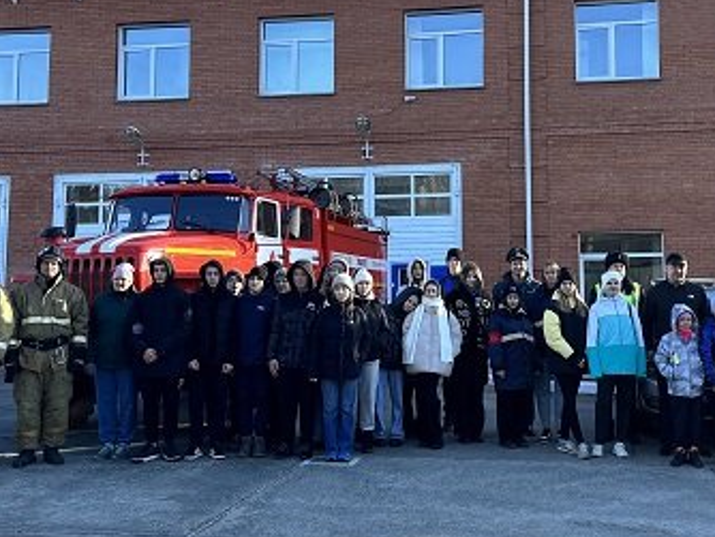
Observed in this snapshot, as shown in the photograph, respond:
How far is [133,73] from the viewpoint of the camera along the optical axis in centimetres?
2084

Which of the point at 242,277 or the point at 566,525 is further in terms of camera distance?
the point at 242,277

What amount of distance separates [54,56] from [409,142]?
26.0ft

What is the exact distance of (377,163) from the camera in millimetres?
19457

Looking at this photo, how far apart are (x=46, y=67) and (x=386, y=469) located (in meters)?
15.8

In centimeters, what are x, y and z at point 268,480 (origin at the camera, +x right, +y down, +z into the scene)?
(-70, 169, 806)

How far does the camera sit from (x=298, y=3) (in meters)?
20.0

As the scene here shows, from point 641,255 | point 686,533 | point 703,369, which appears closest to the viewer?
point 686,533

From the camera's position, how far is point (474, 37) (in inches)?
757

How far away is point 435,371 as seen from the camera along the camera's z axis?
365 inches

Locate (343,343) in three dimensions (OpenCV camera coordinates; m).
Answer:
(-0.11, 0.65, 8.72)

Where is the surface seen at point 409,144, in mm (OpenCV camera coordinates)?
(1060, -2497, 19327)

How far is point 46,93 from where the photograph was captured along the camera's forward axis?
21136 mm

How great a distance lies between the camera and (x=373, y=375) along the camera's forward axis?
9311mm

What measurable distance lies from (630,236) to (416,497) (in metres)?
12.1

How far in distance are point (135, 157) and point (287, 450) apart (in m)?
12.5

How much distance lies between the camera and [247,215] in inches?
449

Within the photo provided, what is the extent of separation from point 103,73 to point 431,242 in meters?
7.86

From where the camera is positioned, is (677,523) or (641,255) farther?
(641,255)

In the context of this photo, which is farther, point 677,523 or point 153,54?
point 153,54

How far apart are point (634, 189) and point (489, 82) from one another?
356 cm

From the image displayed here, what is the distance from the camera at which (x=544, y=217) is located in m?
18.6

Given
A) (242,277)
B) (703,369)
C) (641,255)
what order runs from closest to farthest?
(703,369)
(242,277)
(641,255)
